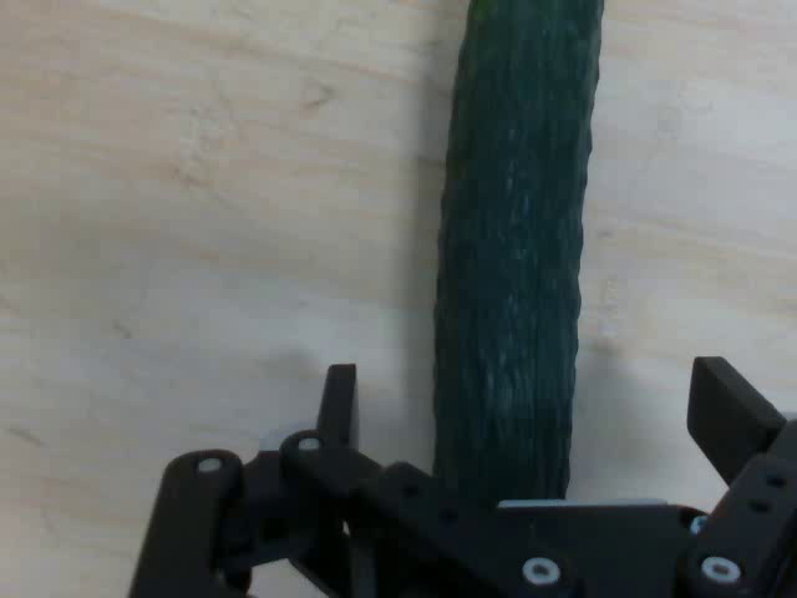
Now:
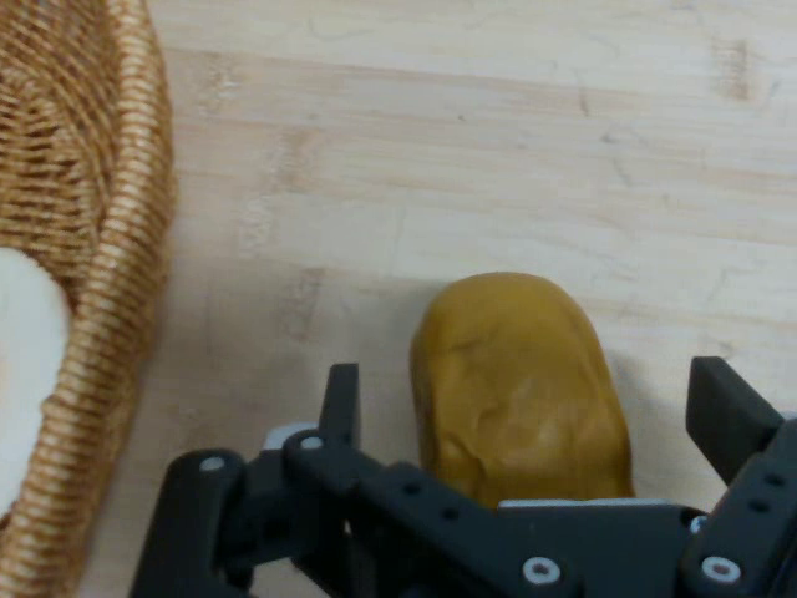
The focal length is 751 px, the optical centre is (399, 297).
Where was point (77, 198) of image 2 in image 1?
out of view
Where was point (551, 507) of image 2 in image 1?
on the gripper
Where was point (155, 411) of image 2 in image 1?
out of view
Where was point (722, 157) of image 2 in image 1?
out of view
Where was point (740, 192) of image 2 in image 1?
out of view
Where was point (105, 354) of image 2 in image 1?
out of view
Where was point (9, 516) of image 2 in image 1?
out of view
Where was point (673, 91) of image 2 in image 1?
out of view
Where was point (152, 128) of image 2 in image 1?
out of view
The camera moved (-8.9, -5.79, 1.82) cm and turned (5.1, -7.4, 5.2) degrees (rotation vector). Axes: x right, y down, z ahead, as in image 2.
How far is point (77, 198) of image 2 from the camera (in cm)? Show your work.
Same point in image 1: out of view, so can't triangulate
Estimated depth ≈ 24.2 cm
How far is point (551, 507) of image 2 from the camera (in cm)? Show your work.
Same point in image 1: it moves with the camera, so can't triangulate
Estimated depth ≈ 11.8 cm
